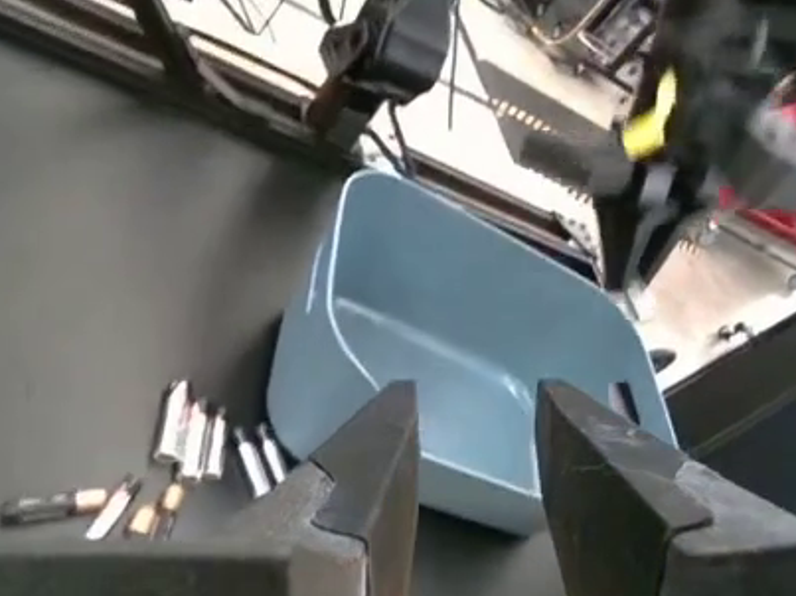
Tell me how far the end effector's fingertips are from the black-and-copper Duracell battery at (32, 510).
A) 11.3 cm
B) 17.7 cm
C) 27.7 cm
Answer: C)
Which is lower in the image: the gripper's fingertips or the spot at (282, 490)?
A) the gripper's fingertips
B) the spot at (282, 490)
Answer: B)
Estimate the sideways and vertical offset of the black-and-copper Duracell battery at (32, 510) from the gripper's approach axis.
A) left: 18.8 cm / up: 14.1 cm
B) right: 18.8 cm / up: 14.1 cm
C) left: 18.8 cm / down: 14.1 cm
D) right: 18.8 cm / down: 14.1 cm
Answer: C)
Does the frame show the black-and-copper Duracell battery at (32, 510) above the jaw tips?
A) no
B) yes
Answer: A)
